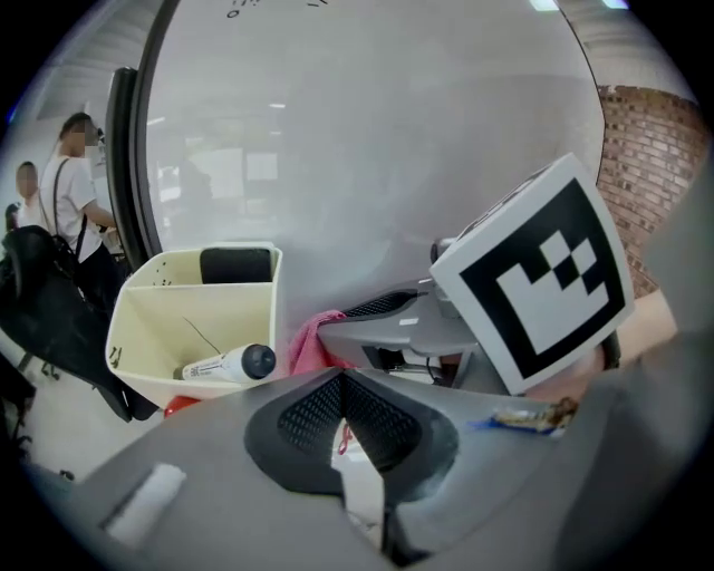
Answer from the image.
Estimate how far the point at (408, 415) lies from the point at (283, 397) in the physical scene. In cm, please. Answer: 4.3 centimeters
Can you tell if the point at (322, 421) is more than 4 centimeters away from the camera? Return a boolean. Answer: True
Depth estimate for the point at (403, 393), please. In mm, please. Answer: 57 millimeters
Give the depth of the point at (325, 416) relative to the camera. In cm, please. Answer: 6.5 centimeters
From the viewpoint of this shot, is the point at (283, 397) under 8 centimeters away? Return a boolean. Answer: True
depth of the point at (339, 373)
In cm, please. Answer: 8.1 centimeters
